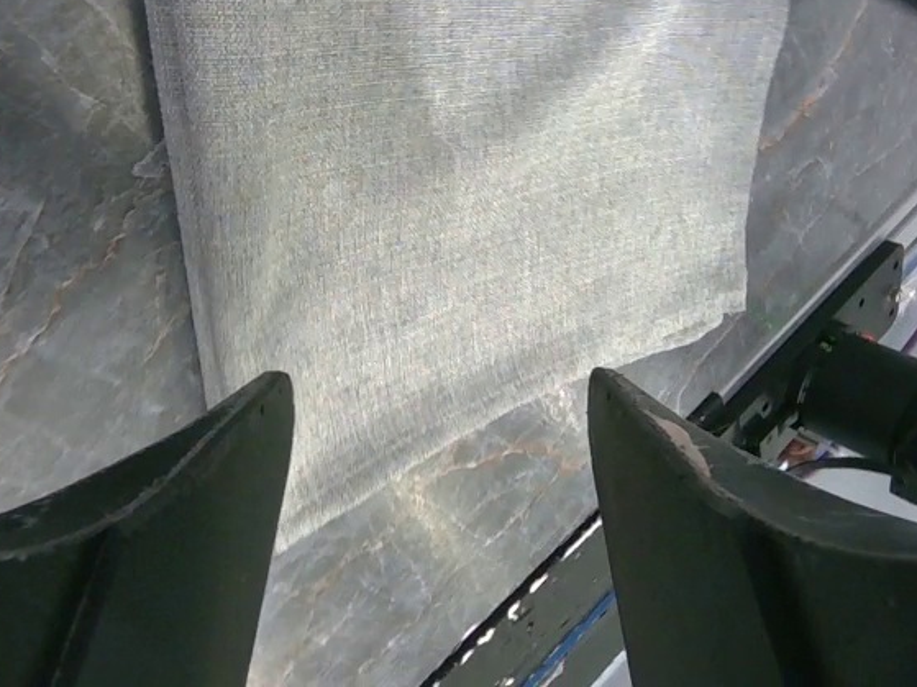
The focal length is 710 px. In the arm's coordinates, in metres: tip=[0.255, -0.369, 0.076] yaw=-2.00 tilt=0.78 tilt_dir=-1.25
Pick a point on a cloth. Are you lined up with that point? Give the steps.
Cloth: pixel (461, 72)
Where the gripper would land if lowered vertically: (297, 291)
Offset right in the image ≈ 0.056 m
Offset up in the image ≈ 0.056 m
Image right, in the arm's axes = (cos(yaw), sin(yaw)) = (cos(-2.00), sin(-2.00)) = (-0.416, -0.909)
Image up, in the arm's axes = (-sin(yaw), cos(yaw)) = (0.909, -0.416)
Move = offset right * image right + offset up * image up = 0.056 * (-0.416, -0.909) + 0.056 * (0.909, -0.416) = (0.028, -0.074) m
New position = tip + move = (0.255, -0.369) + (0.028, -0.074) = (0.283, -0.443) m
Distance to move = sqrt(0.028^2 + (-0.074)^2) = 0.079 m
Lined up (within 0.02 m)? 0.079 >= 0.02, so no
